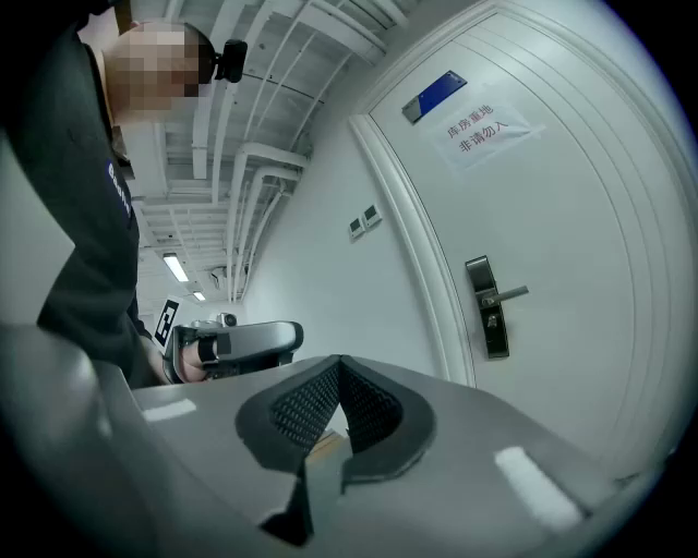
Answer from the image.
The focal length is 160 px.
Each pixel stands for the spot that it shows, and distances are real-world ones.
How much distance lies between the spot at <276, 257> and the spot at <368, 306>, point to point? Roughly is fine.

138 centimeters

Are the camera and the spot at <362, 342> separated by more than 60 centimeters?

yes

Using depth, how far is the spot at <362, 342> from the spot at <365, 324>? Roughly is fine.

13 centimeters

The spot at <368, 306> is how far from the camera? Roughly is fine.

82 centimeters

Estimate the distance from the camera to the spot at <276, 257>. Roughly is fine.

179 centimeters

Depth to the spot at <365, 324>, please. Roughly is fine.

85 centimeters

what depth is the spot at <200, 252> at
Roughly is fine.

201 centimeters

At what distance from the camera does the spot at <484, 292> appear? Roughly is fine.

43 centimeters

